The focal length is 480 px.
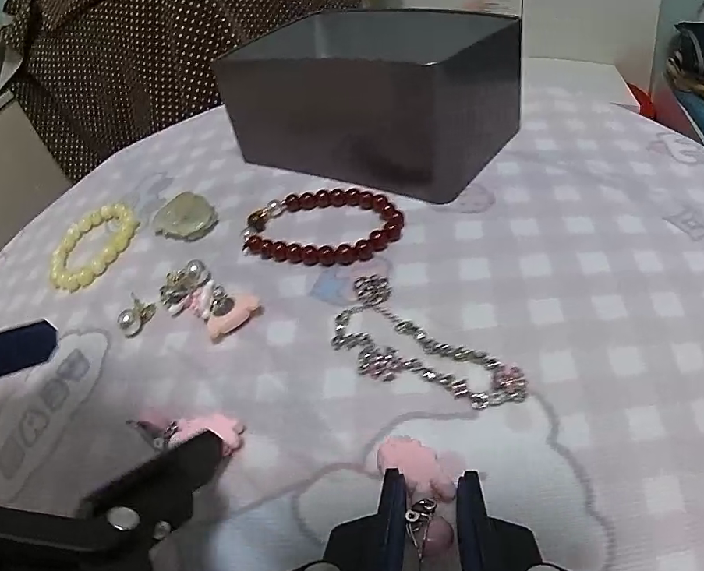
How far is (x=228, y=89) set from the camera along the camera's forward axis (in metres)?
0.246

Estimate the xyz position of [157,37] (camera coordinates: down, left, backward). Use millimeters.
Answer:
(-366, 291, -593)

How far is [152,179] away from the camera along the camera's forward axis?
304 millimetres

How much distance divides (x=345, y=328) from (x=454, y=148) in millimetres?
92

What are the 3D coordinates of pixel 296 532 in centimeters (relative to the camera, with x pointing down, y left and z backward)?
(6.9, 1.8, -12.4)

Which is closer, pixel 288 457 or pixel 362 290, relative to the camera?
pixel 288 457

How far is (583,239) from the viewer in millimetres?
183

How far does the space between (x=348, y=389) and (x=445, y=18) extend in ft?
0.684

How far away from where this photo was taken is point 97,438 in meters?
0.163

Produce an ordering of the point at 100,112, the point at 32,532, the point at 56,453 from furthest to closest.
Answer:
1. the point at 100,112
2. the point at 56,453
3. the point at 32,532

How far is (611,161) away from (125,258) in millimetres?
262

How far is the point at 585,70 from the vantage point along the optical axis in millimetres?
1069

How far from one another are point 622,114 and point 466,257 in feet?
0.568

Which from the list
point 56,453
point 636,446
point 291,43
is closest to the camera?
point 636,446

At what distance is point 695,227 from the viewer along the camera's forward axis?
0.177 m

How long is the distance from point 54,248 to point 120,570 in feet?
0.859

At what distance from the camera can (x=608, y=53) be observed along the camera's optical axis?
3.552 feet

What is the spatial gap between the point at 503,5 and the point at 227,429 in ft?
4.302

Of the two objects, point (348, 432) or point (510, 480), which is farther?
point (348, 432)

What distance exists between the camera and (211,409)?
16.1 cm

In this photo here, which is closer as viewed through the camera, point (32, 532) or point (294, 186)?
point (32, 532)

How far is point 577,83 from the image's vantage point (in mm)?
1007

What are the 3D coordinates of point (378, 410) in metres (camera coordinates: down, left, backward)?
(0.039, -0.008, -0.147)
